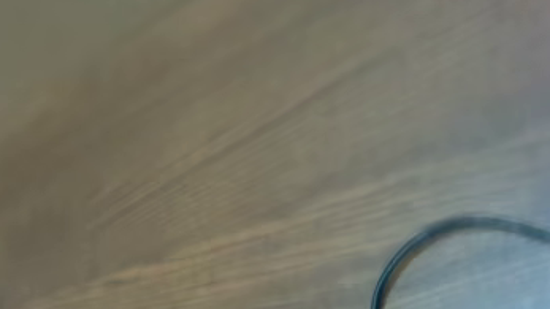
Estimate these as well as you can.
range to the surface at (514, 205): 34.1cm
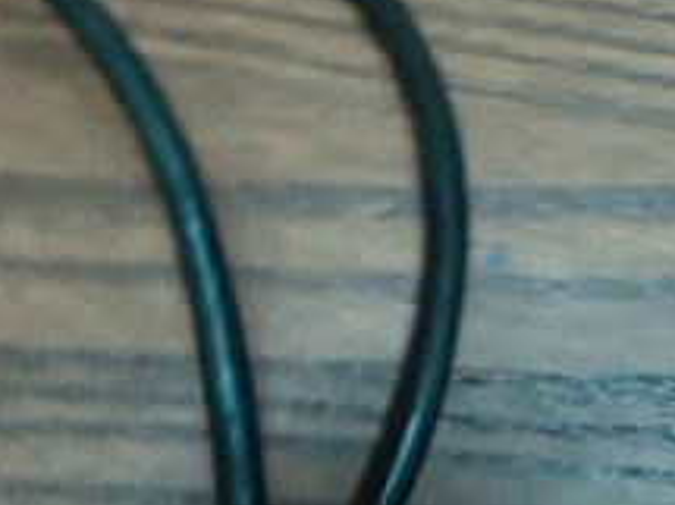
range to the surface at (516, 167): 11.9cm
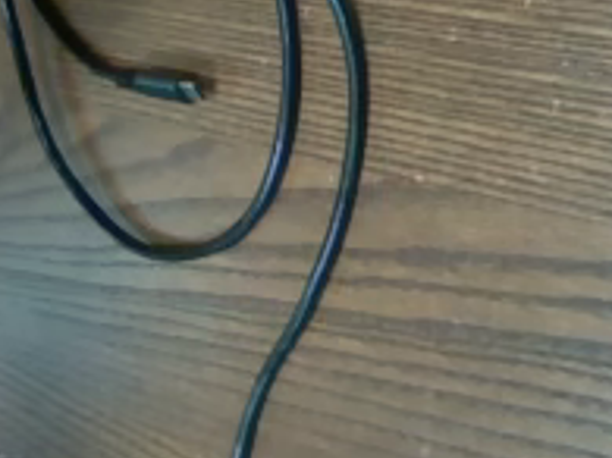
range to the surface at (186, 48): 33.2cm
